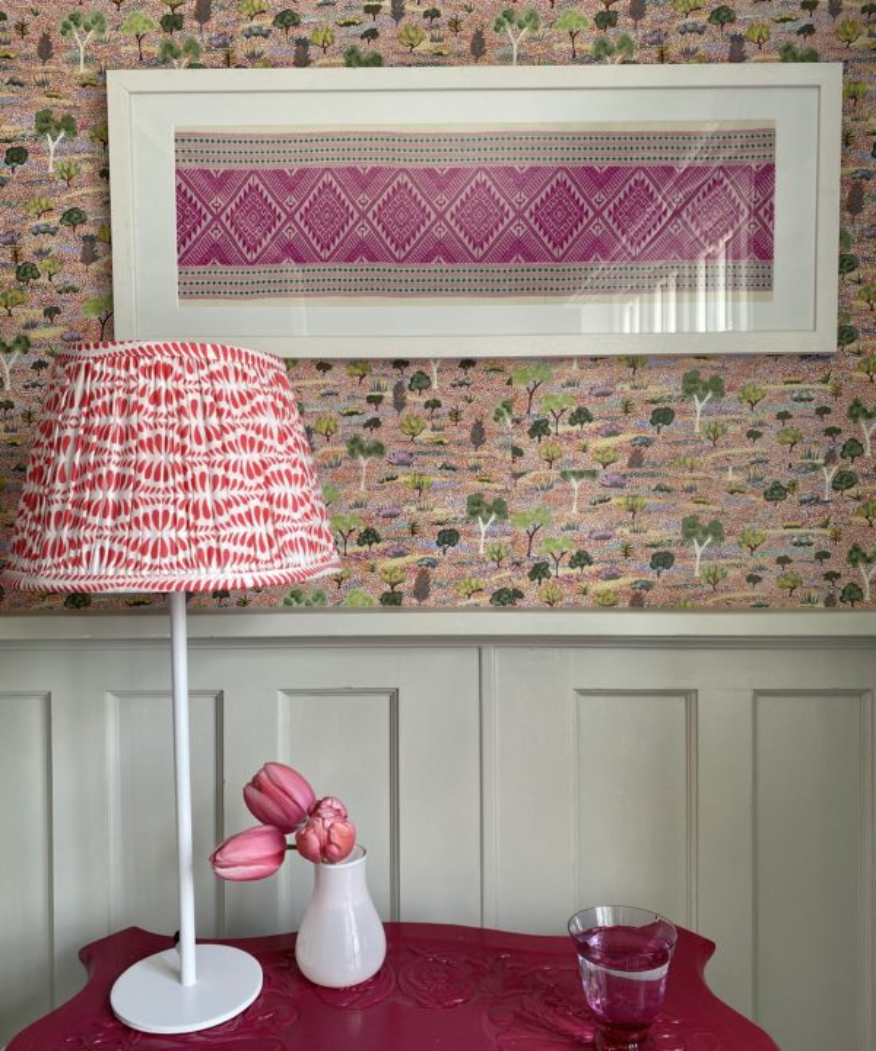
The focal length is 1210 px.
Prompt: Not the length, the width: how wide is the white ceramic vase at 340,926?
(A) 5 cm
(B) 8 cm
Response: (B)

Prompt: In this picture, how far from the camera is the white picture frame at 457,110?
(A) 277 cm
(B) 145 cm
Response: (B)

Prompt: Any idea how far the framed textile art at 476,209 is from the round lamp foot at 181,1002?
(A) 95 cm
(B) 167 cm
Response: (A)

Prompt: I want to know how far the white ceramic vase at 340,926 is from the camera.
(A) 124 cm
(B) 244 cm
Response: (A)

